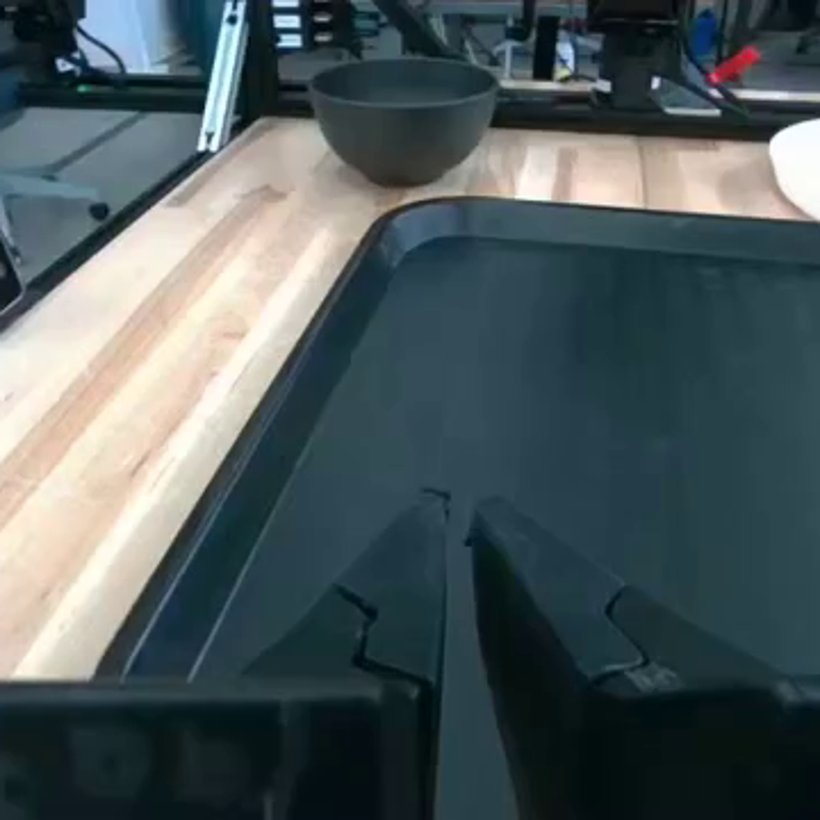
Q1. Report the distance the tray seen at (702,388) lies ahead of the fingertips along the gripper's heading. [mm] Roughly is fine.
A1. 255 mm

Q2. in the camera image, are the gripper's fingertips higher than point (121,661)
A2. yes

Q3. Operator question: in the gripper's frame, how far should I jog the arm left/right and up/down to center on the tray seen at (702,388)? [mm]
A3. right 140 mm, then down 66 mm

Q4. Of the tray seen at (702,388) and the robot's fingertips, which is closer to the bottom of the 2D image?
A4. the robot's fingertips

